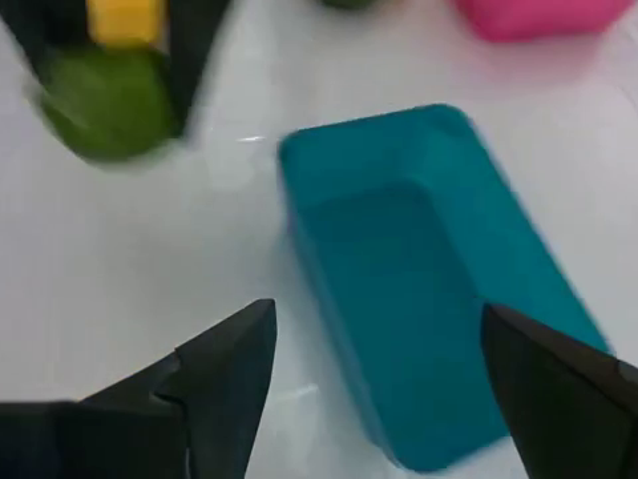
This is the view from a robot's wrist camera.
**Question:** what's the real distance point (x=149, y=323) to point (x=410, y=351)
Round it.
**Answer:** 16 centimeters

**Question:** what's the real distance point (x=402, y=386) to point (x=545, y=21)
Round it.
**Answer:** 37 centimeters

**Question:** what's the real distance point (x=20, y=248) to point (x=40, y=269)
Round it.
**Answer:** 2 centimeters

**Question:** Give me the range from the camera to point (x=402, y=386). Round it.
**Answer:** 25 centimeters

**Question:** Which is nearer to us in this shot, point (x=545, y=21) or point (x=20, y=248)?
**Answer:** point (x=20, y=248)

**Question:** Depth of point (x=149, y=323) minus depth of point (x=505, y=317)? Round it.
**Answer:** 17 centimeters

